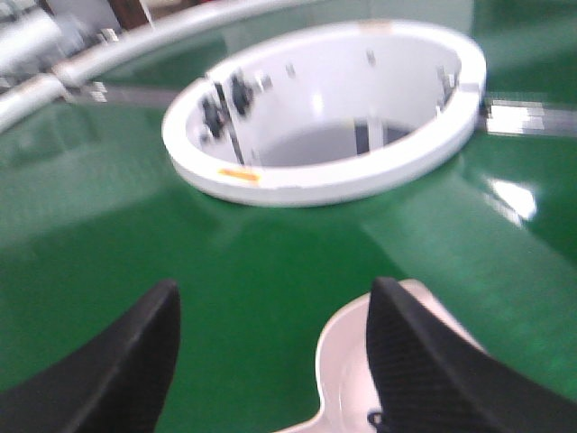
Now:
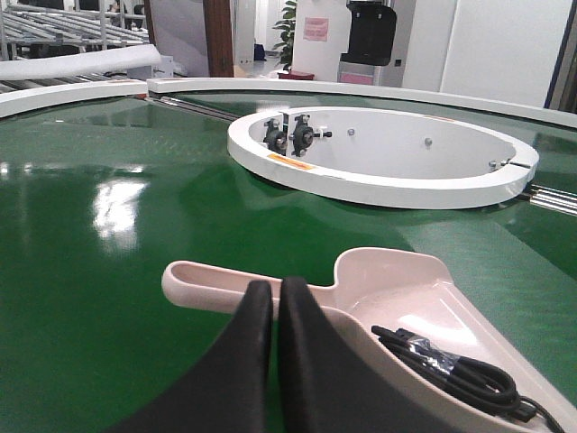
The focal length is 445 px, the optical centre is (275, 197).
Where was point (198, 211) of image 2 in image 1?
[164, 273]
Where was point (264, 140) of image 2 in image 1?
[205, 124]
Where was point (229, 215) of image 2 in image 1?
[196, 267]
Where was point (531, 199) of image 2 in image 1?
[488, 127]
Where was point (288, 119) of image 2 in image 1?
[221, 89]
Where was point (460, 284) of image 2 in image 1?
[439, 293]
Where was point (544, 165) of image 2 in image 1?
[493, 60]
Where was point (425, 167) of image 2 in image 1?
[376, 87]
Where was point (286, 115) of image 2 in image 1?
[218, 86]
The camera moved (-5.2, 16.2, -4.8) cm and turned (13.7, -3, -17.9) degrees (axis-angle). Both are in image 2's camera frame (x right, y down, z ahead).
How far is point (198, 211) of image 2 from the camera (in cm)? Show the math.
In image 1: (164, 273)
Lens distortion: small
Corrected for the turn = (164, 273) rotated by (-13.7, 3, 17.9) degrees = (146, 348)
Parallax in y = 348 - 211 = 137 px
Pixels from centre = 348 - 197 = 151 px
Depth = (focal length × move down - pixels from centre × move ahead) / parallax = (445 × 16.2 - 151 × (-4.8)) / 137 = (7209 - (-724.8)) / 137 = 7933.8 / 137 = 57.9 cm
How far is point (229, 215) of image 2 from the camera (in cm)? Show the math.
In image 1: (196, 267)
Lens distortion: small
Corrected for the turn = (196, 267) rotated by (-13.7, 3, 17.9) degrees = (180, 353)
Parallax in y = 353 - 215 = 138 px
Pixels from centre = 353 - 197 = 156 px
Depth = (focal length × move down - pixels from centre × move ahead) / parallax = (445 × 16.2 - 156 × (-4.8)) / 138 = (7209 - (-748.8)) / 138 = 7957.8 / 138 = 57.7 cm
